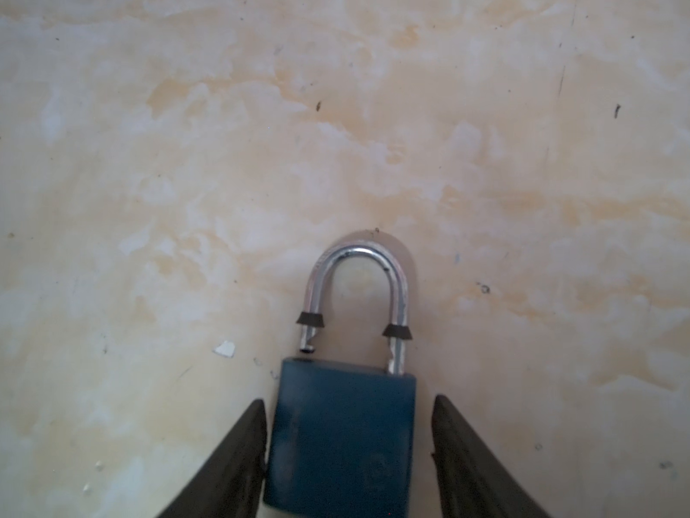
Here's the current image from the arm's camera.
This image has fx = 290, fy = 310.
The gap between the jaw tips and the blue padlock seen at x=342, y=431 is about 0.9 cm.
